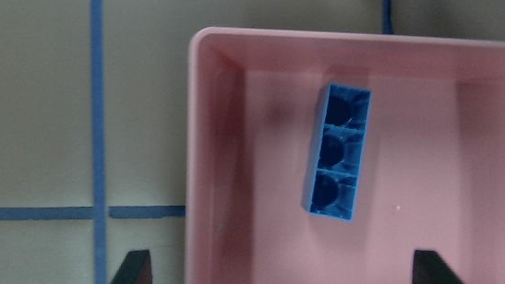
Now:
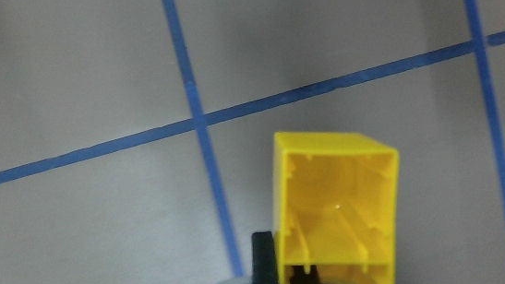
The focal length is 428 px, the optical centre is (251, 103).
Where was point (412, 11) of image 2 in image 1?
[44, 163]
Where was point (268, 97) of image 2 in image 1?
out of view
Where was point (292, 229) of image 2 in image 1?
moved
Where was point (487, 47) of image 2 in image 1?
[109, 218]
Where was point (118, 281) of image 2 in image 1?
out of view
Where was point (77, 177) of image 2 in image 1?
out of view
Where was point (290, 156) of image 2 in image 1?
moved
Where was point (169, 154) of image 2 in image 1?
out of view
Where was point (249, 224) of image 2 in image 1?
out of view
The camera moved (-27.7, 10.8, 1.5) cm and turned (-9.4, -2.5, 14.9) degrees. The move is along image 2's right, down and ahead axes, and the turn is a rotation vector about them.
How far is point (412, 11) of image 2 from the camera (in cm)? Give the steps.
In image 1: (44, 163)
Lens distortion: small
With the camera's turn undone = (44, 163) rotated by (9.4, 2.5, -14.9) degrees = (83, 140)
Shift in x = 83 - 412 = -329 px
Pixels from centre = 83 - 251 = -168 px
Depth = (focal length * move right - pixels from centre * move ahead) / shift = (428 * (-27.7) - (-168) * 1.5) / (-329) = (-11855.6 - (-252)) / (-329) = -11603.6 / (-329) = 35.3 cm
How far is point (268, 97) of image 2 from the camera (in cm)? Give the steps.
In image 1: out of view, so can't triangulate
Depth ~ 36.0 cm
